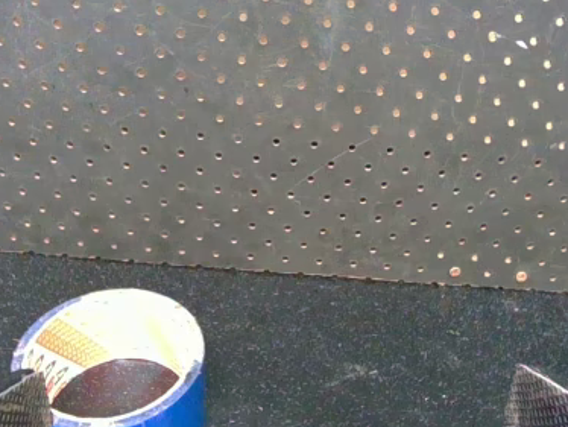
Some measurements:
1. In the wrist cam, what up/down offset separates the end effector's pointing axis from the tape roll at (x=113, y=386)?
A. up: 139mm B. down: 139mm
B.
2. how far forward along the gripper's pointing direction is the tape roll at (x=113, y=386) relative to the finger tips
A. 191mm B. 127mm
B.
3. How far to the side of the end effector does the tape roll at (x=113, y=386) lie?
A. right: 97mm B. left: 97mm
B.
